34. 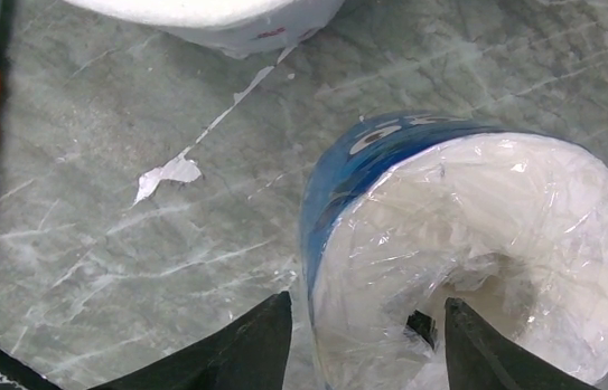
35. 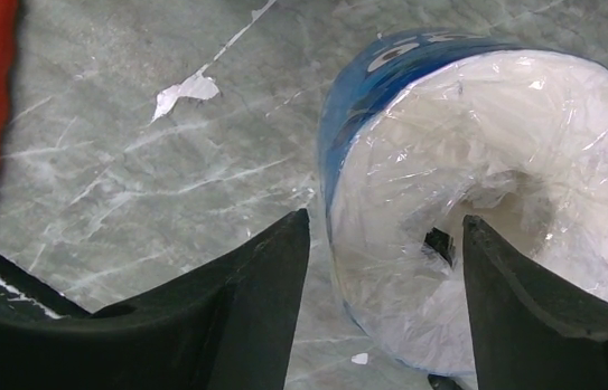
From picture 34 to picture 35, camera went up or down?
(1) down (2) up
1
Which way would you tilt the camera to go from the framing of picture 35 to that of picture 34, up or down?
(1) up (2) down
1
